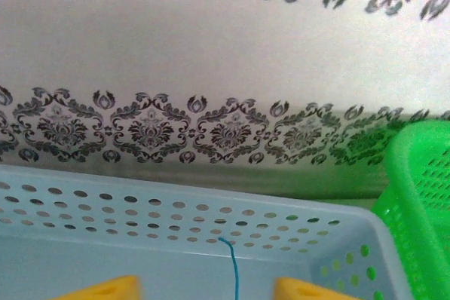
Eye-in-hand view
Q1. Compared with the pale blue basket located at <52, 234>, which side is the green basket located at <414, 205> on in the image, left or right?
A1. right

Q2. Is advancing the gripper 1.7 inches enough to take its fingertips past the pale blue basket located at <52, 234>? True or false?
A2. false

